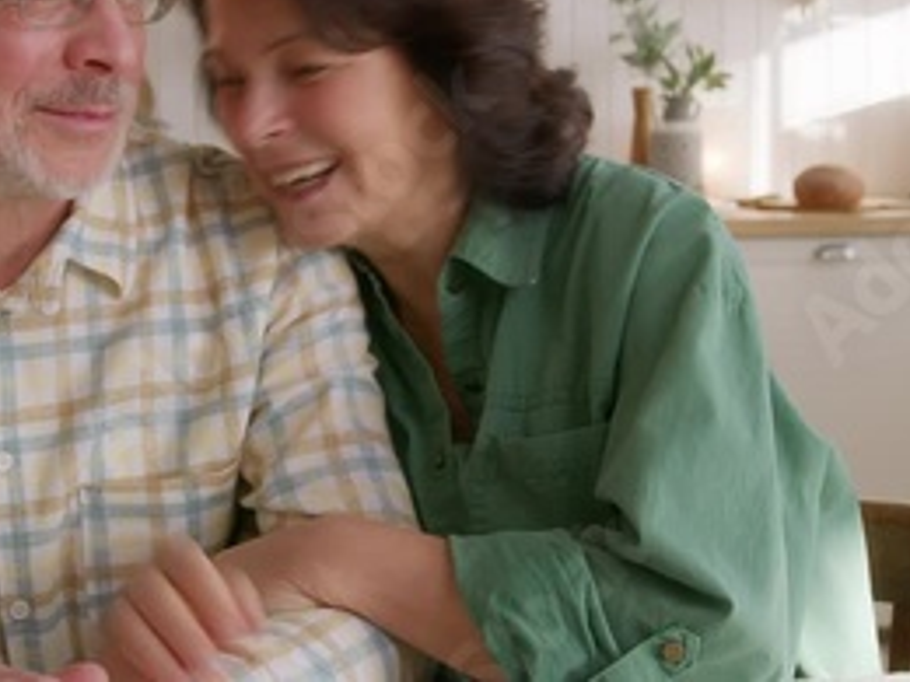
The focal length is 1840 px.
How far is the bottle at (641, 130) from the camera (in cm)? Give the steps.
Edge pixels: (644, 86), (641, 165)
Physical size ≈ 18.1 cm
Size in the image = √((644 − 641)² + (165 − 86)²) = 79 px
Depth = focal length × physical size / size in the image = 1840 × 18.1 / 79 = 421.6 cm
